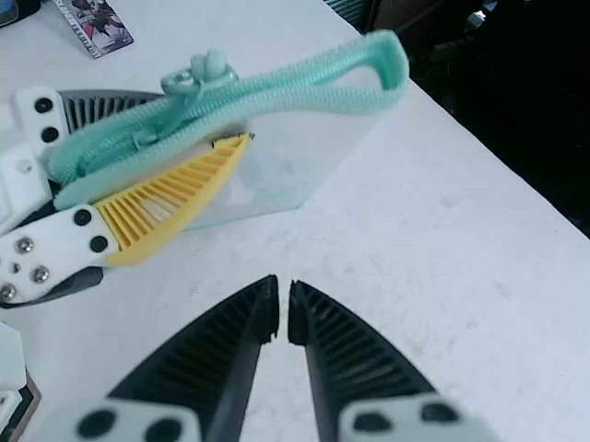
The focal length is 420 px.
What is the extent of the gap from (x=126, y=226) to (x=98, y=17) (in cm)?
34.1

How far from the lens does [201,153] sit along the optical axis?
0.553 feet

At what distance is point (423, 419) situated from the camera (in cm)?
7.4

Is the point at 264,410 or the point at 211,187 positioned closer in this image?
the point at 211,187

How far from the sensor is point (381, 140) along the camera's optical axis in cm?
50.0

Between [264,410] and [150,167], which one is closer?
[150,167]

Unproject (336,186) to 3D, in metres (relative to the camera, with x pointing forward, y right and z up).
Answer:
(0.458, 0.051, 0.032)

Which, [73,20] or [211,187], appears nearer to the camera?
[211,187]

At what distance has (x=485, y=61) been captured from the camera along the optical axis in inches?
27.02

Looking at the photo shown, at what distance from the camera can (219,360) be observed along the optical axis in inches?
3.70

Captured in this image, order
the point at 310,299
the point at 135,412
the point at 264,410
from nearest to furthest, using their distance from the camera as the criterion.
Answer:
the point at 135,412 → the point at 310,299 → the point at 264,410

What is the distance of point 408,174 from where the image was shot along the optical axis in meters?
0.48

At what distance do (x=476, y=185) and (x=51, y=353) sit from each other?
0.46 meters

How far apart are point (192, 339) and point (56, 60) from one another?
0.41 metres

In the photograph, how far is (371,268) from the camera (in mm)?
418

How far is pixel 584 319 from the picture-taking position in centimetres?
44.2

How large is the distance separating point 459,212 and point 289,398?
0.911ft

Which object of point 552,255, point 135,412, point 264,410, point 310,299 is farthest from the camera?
point 552,255

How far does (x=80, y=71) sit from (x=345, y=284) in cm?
34.0

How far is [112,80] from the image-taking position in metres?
0.45

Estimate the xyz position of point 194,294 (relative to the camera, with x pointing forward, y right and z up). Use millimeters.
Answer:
(369, -84, -69)

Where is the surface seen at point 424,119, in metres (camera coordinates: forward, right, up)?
(0.525, 0.168, 0.121)

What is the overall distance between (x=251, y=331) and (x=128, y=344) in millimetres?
269
